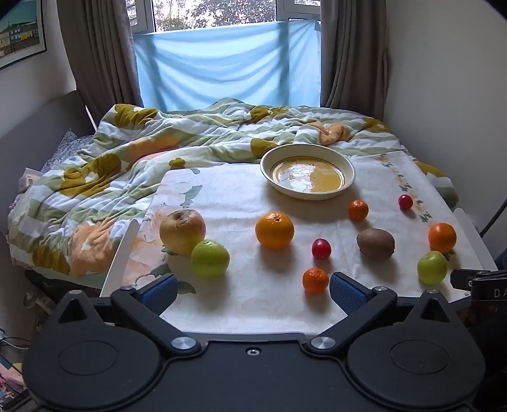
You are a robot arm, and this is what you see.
Which would take less wrapping paper to cover completely, the green apple at x=210, y=258 or the small red fruit at x=321, y=248?
=> the small red fruit
If a claw at its widest opening fit the green apple at x=210, y=258 with no room to spare, could it pick up the small red fruit at x=321, y=248?
=> yes
So that the arms' paths don't cross, which object should the left-hand arm in the image handle, the small red fruit at x=321, y=248 or the green apple at x=210, y=258?
=> the green apple
